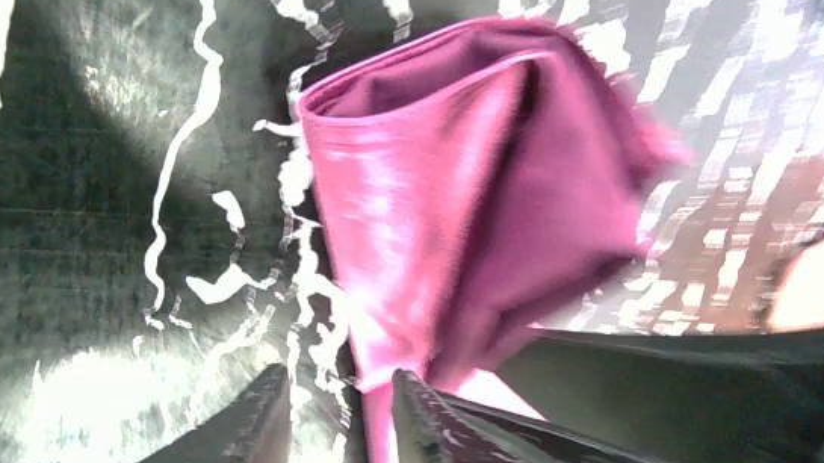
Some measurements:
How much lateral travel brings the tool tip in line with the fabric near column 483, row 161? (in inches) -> 1.3in to the right
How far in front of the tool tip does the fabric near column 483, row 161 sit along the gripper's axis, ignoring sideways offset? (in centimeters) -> approx. 4.0cm
